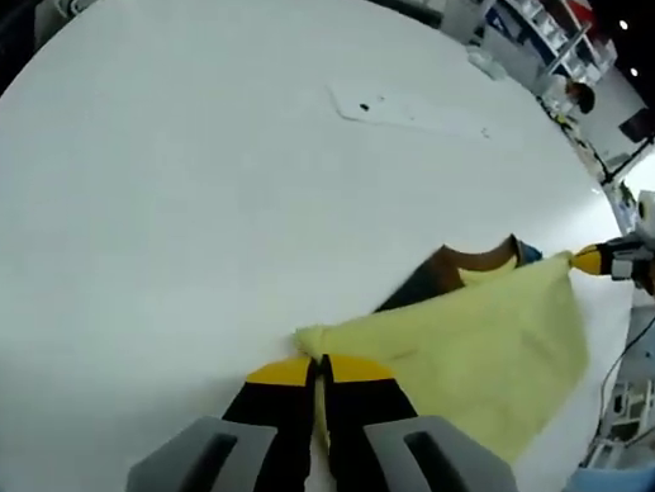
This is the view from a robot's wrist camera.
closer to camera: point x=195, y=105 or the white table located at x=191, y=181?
white table located at x=191, y=181

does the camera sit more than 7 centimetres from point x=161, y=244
yes

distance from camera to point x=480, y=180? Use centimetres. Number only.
26.7

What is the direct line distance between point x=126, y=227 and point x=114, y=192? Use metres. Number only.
0.029

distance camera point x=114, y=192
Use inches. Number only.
5.1

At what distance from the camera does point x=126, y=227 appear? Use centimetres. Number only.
12.5

